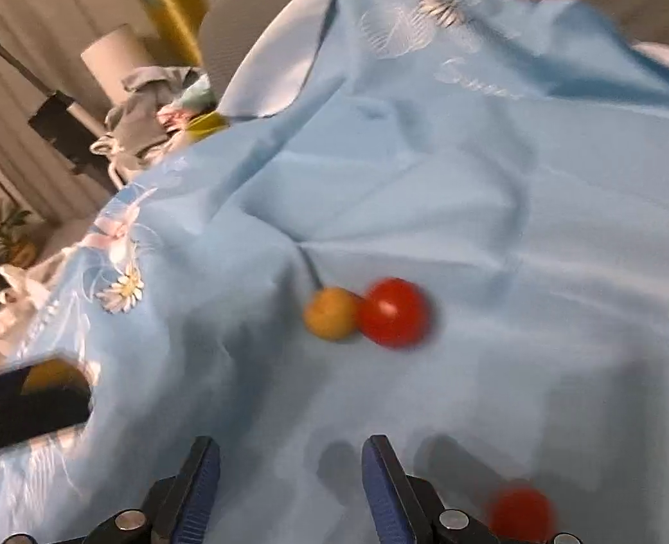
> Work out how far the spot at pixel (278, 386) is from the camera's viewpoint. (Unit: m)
0.184 meters
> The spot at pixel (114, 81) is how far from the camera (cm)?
86.6 centimeters
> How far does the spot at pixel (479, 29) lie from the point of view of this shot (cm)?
32.3 centimeters
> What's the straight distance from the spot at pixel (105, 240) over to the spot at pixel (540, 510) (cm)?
42.3 centimeters
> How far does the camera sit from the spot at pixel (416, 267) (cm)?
18.3 centimeters
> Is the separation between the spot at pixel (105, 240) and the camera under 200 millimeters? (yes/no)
no
